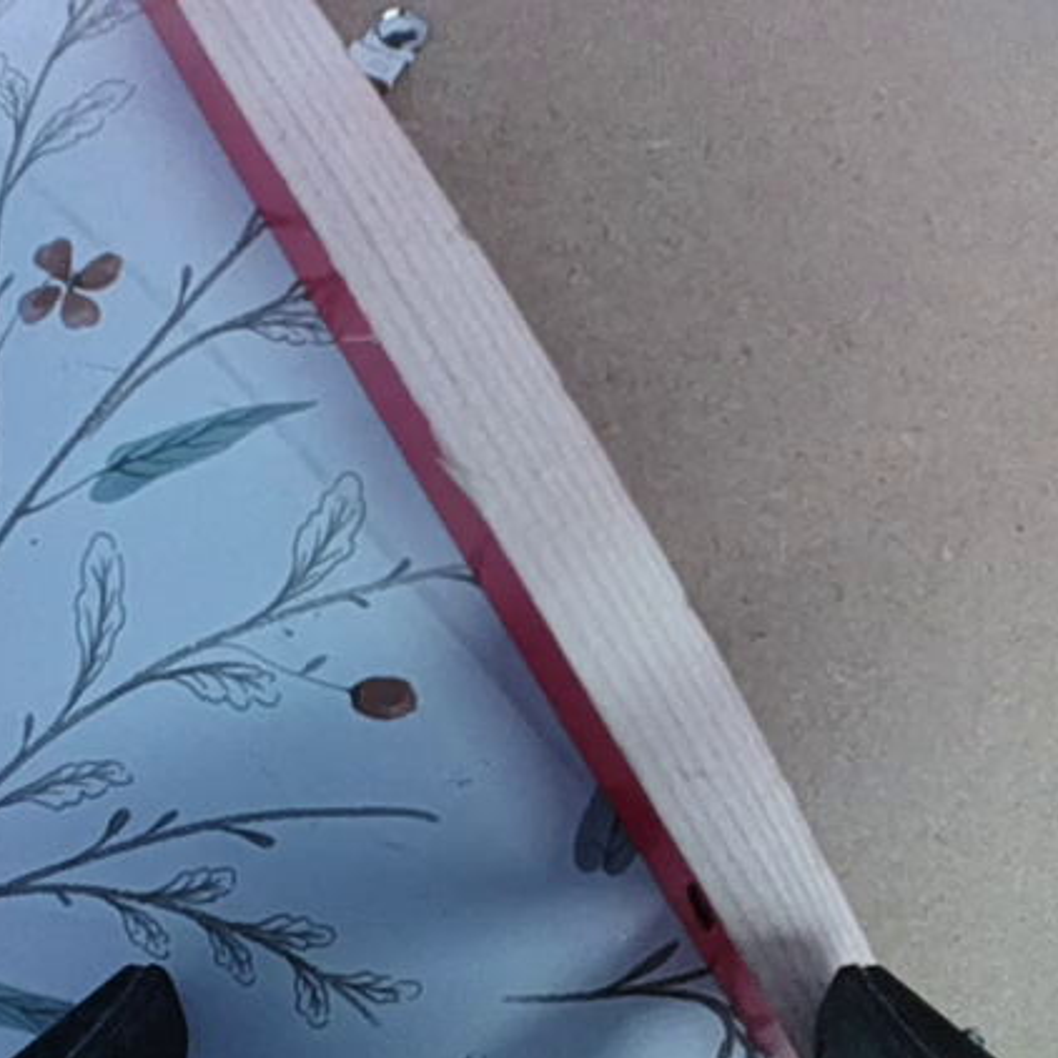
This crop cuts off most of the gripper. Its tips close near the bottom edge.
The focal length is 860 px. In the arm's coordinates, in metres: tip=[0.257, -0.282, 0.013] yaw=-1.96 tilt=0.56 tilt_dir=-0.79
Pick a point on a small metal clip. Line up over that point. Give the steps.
Small metal clip: at (387, 51)
Where the gripper would land: (481, 987)
Error right in the image ≈ -0.015 m
Error up in the image ≈ 0.126 m
Image right, in the arm's axes = (cos(yaw), sin(yaw)) = (cos(-1.96), sin(-1.96)) = (-0.379, -0.925)
Image up, in the arm's axes = (-sin(yaw), cos(yaw)) = (0.925, -0.379)
Move = error right × image right + error up × image up = -0.015 × (-0.379, -0.925) + 0.126 × (0.925, -0.379) = (0.122, -0.034) m
New position = tip + move = (0.257, -0.282) + (0.122, -0.034) = (0.379, -0.316) m
Distance to move = √(0.122² + (-0.034)²) = 0.127 m
Lined up before moving (within 0.02 m)? 0.127 ≥ 0.02, so no
